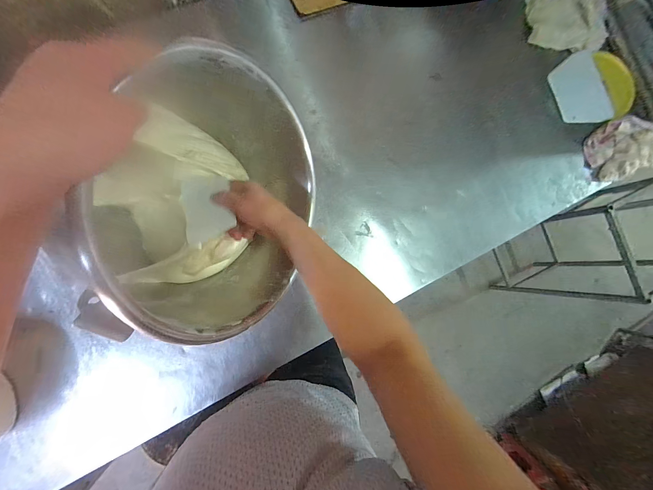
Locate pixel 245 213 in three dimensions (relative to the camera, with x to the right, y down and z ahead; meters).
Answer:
(-0.124, -0.047, 0.422)

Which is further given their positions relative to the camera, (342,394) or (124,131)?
(342,394)

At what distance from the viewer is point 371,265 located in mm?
665

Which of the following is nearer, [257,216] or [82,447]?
[257,216]

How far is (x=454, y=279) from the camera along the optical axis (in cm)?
182.2

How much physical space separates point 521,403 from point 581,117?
2091 mm

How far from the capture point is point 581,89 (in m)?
0.72

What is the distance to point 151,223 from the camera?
1.612ft

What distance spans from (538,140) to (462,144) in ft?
0.67

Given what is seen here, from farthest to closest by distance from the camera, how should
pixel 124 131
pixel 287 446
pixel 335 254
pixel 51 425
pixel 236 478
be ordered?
1. pixel 51 425
2. pixel 335 254
3. pixel 287 446
4. pixel 236 478
5. pixel 124 131

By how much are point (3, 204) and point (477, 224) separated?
30.95 inches

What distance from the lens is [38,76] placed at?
17.6cm

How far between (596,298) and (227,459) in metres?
1.53

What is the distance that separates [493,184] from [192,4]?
2.946 ft

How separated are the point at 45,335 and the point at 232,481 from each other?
1.752 ft

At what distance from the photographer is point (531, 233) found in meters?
1.68

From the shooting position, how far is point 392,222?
66.0 centimetres

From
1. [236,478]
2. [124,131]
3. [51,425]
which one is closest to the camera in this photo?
[124,131]

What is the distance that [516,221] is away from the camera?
72.7 cm

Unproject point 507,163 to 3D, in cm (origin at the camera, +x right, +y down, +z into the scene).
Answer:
(48.4, -21.9, 74.3)

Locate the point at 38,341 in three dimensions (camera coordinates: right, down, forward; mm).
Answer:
(-554, 186, 534)

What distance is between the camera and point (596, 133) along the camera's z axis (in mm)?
721

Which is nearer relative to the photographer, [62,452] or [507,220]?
[62,452]
